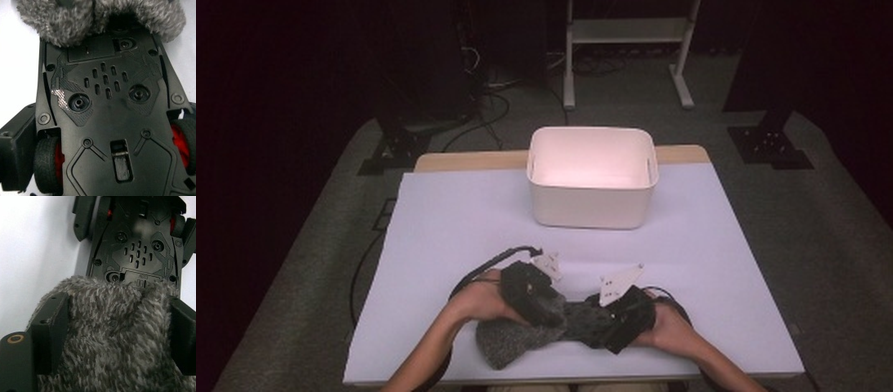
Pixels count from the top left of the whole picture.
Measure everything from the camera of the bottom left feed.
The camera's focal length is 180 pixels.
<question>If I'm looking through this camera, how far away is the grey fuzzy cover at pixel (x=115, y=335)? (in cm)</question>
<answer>9.2 cm</answer>
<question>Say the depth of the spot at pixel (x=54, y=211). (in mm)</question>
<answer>160 mm</answer>
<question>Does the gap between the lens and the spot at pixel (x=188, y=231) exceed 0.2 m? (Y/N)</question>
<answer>N</answer>
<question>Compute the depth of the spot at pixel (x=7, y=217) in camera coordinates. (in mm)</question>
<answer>152 mm</answer>
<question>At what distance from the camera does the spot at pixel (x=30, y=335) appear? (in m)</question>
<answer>0.067 m</answer>
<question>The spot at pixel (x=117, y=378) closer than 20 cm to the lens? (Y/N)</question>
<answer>Y</answer>
